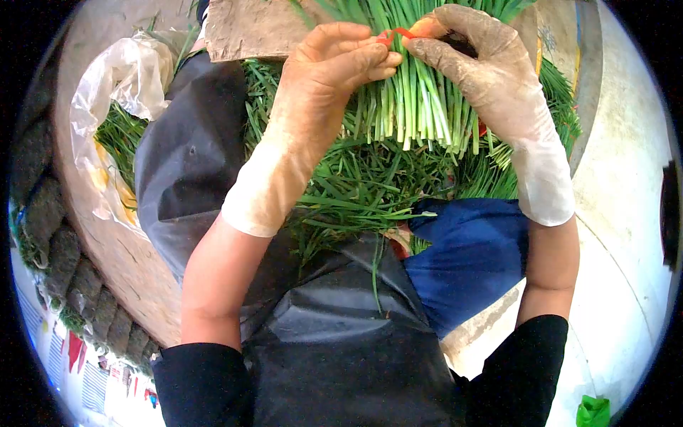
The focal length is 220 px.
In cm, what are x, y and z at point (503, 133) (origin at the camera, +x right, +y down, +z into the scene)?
(10.3, -5.4, 10.5)

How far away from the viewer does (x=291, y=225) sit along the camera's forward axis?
33.1 centimetres

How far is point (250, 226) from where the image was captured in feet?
0.58

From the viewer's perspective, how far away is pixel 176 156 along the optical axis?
189 mm

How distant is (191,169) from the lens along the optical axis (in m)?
0.20

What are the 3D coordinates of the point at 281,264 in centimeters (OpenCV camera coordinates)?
(-10.1, 7.6, 33.3)

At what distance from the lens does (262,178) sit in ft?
0.53

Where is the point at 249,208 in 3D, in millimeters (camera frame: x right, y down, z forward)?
(-79, -7, 170)

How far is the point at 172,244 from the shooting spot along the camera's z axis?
0.19 m

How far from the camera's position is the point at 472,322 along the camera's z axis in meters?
1.04

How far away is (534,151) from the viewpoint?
3.83 inches

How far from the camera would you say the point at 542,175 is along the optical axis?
0.10m

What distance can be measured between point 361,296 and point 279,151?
230 millimetres

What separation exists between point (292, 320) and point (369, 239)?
206mm

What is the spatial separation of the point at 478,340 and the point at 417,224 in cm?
102.9
